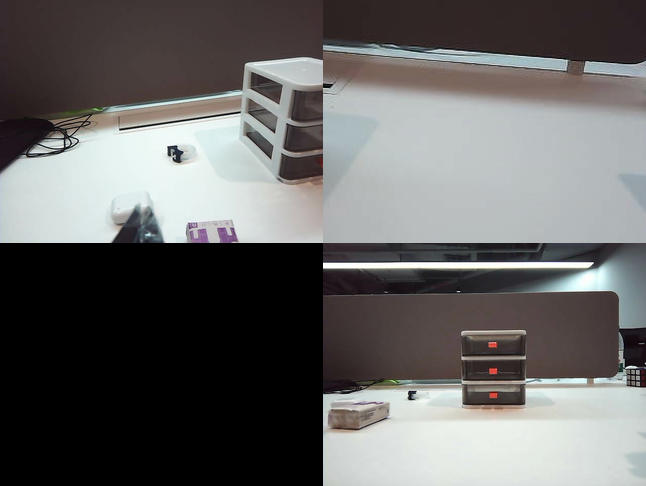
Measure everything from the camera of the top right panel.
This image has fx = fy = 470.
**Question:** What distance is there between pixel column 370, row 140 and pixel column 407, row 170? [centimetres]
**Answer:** 6.9 cm

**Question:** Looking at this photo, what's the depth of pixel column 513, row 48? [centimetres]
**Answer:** 66.9 cm

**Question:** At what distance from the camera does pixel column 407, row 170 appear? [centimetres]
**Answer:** 43.3 cm

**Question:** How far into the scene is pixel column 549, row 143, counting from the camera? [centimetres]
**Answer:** 50.5 cm

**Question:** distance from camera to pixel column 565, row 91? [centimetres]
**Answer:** 63.7 cm

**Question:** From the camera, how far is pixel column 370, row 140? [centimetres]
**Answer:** 47.6 cm

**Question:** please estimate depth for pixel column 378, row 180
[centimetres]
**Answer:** 41.5 cm

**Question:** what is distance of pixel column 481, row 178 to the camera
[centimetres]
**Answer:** 43.2 cm

